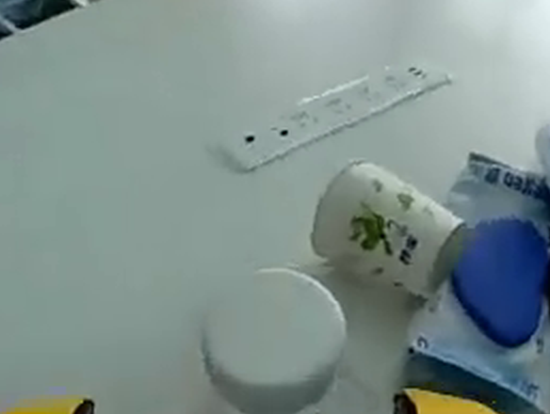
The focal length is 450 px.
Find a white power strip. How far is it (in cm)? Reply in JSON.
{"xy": [371, 92], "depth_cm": 45.9}
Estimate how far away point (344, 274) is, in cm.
30.7
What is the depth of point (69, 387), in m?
0.27
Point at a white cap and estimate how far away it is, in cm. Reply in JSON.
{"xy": [278, 327], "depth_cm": 9.2}
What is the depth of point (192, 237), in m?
0.35
